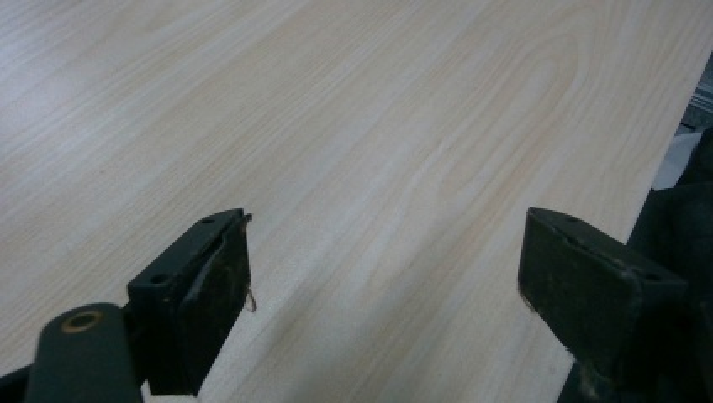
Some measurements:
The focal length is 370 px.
distance camera pixel (204, 180)
Answer: 6.0 inches.
Which one's further back, pixel (160, 183) or pixel (332, 361)?
Answer: Pixel (160, 183).
Quick one: depth of pixel (310, 306)?
Answer: 5.1 inches.
How far away from the viewer does pixel (639, 94) sit?
Answer: 7.0 inches.
So how far away from us is pixel (325, 168) in this picture?
Answer: 6.1 inches.
Is pixel (382, 366) less than 8 inches away from where the picture was taken? (yes/no)
Answer: Yes.
